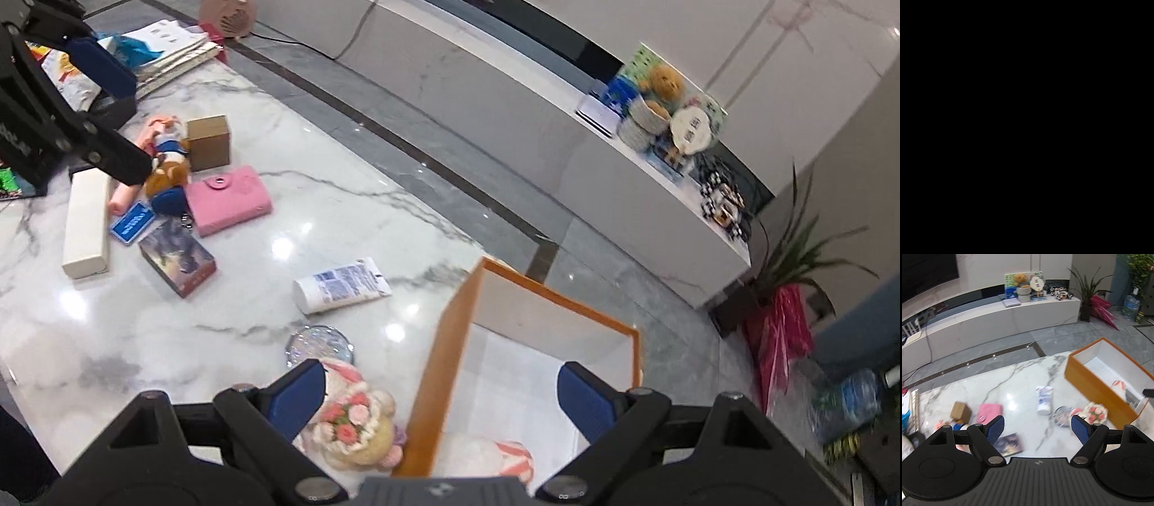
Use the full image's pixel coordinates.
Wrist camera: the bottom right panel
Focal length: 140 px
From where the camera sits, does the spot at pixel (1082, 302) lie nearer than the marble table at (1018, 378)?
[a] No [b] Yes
[a] No
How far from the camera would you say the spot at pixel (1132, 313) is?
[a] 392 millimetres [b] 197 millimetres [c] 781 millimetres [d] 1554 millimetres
[d] 1554 millimetres
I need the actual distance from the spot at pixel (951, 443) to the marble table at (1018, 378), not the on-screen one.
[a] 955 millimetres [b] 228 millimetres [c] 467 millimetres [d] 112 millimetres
[c] 467 millimetres
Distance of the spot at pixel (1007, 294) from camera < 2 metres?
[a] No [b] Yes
[b] Yes
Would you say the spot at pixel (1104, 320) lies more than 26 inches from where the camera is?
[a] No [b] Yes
[b] Yes
